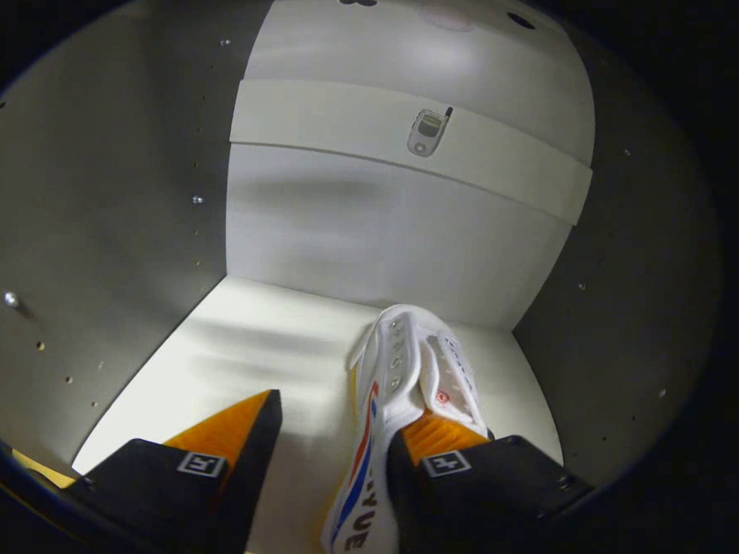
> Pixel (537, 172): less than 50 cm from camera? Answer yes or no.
Yes
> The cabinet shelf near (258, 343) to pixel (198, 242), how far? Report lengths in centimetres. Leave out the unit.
10.7
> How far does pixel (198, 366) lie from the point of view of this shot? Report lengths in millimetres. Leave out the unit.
154
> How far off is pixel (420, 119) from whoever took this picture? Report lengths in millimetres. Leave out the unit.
175
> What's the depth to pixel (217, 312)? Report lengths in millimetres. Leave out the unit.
206
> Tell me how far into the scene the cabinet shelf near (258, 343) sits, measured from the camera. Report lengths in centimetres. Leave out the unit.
19.0
